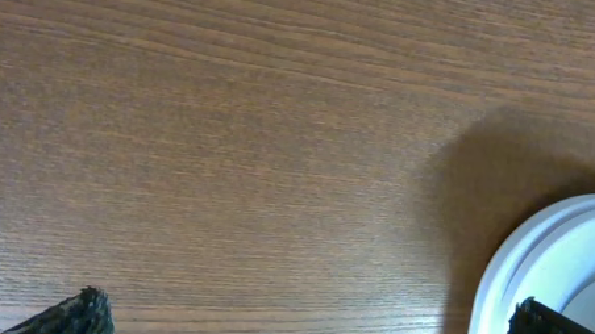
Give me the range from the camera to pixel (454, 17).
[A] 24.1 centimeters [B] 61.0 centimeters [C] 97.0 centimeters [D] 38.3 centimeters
[A]
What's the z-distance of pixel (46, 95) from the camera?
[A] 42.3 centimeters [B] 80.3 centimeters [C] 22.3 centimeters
[C]
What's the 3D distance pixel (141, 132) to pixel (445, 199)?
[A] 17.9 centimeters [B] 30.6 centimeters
[A]
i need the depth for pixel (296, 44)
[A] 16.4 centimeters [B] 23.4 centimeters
[B]
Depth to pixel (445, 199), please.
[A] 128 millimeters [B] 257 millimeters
[B]
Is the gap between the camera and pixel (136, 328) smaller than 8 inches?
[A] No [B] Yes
[A]
